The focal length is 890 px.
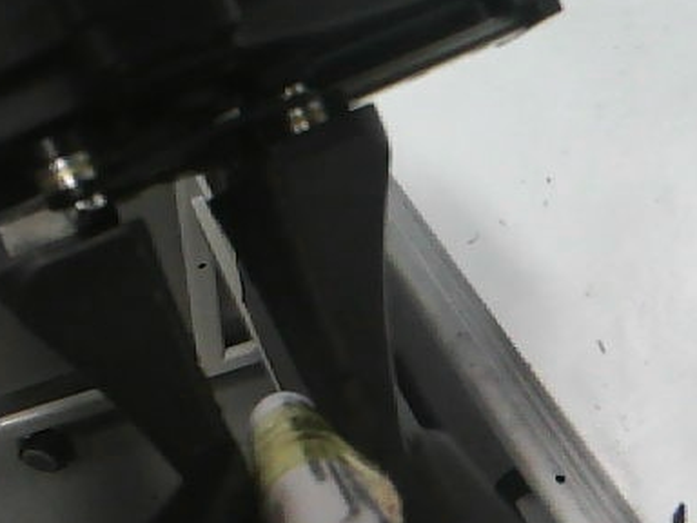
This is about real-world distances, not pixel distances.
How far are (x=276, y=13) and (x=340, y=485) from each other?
0.068 meters

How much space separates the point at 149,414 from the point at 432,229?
19.3 centimetres

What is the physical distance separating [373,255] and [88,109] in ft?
0.168

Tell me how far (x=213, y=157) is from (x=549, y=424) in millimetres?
160

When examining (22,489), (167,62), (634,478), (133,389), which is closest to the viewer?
(167,62)

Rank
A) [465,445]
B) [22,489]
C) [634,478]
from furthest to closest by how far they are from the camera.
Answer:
1. [22,489]
2. [465,445]
3. [634,478]

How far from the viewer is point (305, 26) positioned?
0.132 metres

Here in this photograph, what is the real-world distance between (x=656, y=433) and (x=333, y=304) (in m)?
0.142

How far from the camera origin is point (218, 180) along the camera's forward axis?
145 millimetres

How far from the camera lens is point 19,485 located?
926 millimetres

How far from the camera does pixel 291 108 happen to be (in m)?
0.139

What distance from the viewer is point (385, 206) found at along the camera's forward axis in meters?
0.150

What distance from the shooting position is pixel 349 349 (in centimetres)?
13.9

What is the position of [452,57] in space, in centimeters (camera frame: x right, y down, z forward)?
(1.9, -3.6, 15.8)

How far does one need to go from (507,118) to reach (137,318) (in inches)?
8.08

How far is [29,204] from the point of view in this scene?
13.1cm

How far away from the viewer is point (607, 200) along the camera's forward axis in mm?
275

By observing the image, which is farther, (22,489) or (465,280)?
(22,489)

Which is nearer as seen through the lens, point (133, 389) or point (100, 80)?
point (100, 80)

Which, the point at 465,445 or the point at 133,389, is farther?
the point at 465,445

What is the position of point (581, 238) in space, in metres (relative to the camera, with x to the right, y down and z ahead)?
(0.072, -0.007, 0.277)

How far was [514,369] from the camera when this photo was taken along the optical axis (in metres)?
0.276

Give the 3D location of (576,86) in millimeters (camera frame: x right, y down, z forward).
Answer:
(75, -58, 295)
